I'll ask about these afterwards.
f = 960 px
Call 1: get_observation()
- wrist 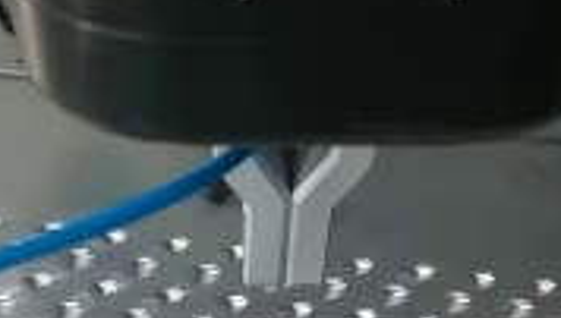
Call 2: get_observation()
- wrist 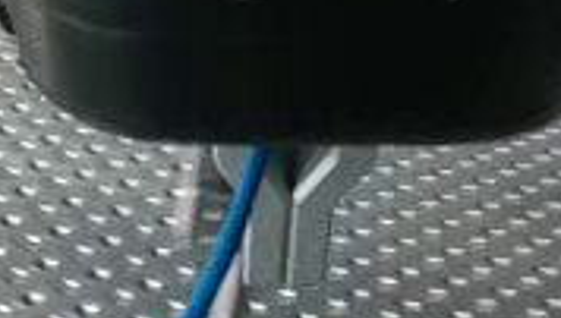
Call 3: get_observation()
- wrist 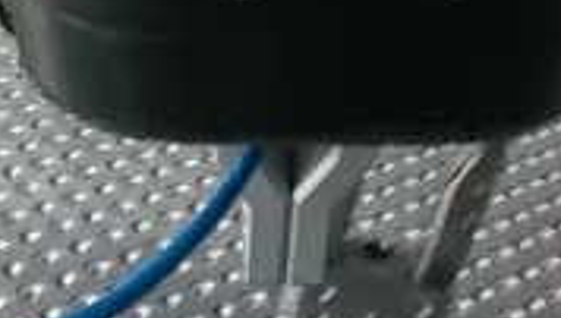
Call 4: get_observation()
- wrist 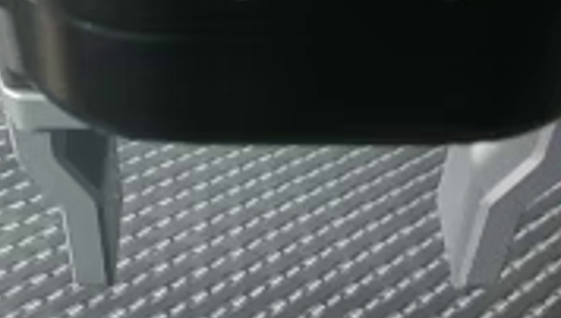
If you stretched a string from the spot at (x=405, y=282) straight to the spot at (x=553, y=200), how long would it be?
~14.7cm
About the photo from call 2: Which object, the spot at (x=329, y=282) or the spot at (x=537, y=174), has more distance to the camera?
the spot at (x=537, y=174)
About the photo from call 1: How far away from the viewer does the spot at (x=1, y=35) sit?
~35.5cm
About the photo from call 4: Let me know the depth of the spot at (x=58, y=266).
~47.2cm
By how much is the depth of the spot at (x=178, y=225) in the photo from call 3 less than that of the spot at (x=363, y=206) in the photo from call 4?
17.9cm
